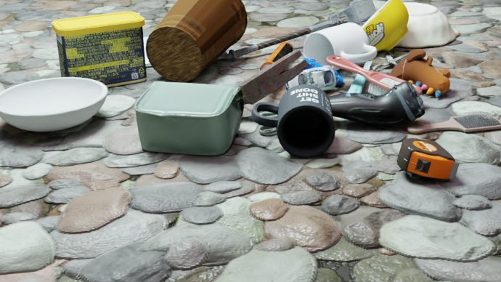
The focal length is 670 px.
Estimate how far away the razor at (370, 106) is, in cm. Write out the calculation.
Edges: (334, 116), (422, 99)
True size across the view ≈ 12.4 cm
Apparent size = sqrt((422 - 334)^2 + (116 - 99)^2) = 90 px
Distance = focal length * true size / apparent size = 670 * 12.4 / 90 = 92.3 cm
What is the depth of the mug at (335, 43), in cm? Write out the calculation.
Edges: (302, 52), (377, 49)
True size across the view ≈ 12.9 cm
Apparent size = sqrt((377 - 302)^2 + (52 - 49)^2) = 75 px
Distance = focal length * true size / apparent size = 670 * 12.9 / 75 = 115.2 cm
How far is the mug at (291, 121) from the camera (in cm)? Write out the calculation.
Edges: (251, 119), (333, 119)
True size across the view ≈ 10.4 cm
Apparent size = 333 - 251 = 82 px
Distance = focal length * true size / apparent size = 670 * 10.4 / 82 = 85.0 cm
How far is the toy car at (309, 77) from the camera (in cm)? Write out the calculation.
Edges: (285, 84), (338, 75)
True size across the view ≈ 8.3 cm
Apparent size = sqrt((338 - 285)^2 + (84 - 75)^2) = 54 px
Distance = focal length * true size / apparent size = 670 * 8.3 / 54 = 103.0 cm
